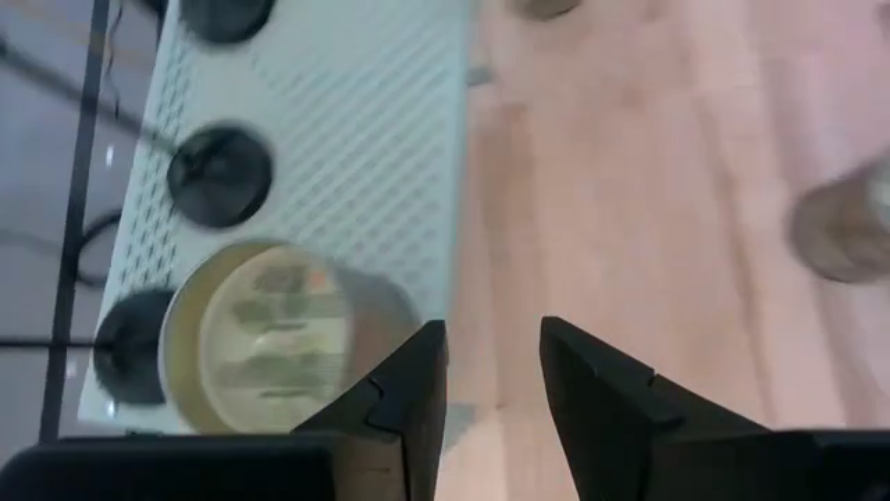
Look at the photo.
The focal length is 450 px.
- The greenish-gold jar seen at (264, 334) is how far from the camera, in cm? Number only.
= 16.0
- If I wanted my jaws lined up with the greenish-gold jar seen at (264, 334), how far would I slide sideways, in cm?
= 7.6 left
